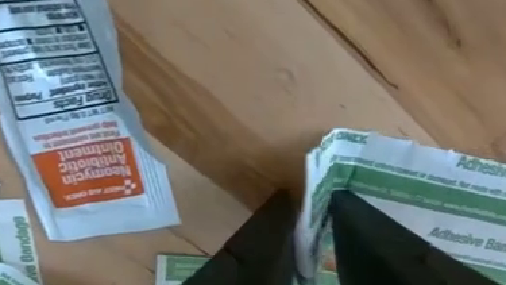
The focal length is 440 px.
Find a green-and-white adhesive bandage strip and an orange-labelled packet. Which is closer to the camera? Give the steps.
Green-and-white adhesive bandage strip: pixel (444, 205), depth ≈ 8.8 cm
Orange-labelled packet: pixel (66, 103), depth ≈ 6.7 cm
Compare the depths: 6.7 < 8.8
Closer: orange-labelled packet
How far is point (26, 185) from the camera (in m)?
0.07
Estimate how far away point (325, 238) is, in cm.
9.4
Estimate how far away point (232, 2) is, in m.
0.06
